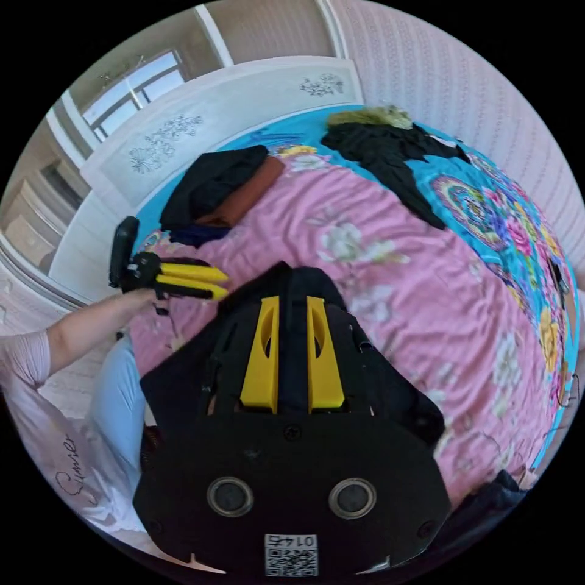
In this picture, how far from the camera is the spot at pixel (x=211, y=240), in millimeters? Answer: 408 millimeters.
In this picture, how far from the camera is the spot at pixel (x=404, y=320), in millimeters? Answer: 247 millimeters.
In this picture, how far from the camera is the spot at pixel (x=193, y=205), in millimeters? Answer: 333 millimeters.
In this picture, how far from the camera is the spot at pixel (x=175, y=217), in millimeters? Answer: 373 millimeters.
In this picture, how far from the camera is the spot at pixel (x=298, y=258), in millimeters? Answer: 329 millimeters.
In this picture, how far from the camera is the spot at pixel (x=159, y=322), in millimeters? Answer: 352 millimeters.
